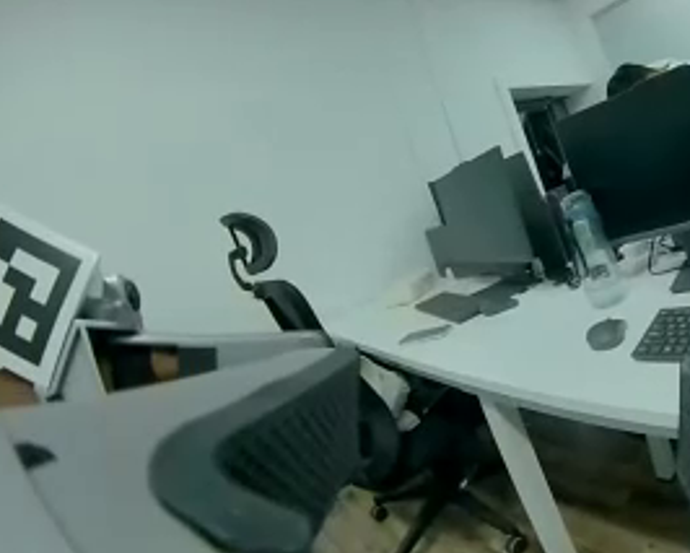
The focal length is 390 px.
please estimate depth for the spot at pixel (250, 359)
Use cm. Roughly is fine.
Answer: 20 centimetres
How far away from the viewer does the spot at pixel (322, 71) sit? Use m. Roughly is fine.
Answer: 1.99 metres
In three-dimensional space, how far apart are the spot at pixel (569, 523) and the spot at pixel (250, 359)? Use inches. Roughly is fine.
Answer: 55 inches
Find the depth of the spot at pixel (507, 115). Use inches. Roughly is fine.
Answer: 93 inches
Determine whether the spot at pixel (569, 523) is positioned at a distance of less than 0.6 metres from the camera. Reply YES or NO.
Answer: NO
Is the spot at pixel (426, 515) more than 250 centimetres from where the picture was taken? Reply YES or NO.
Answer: NO
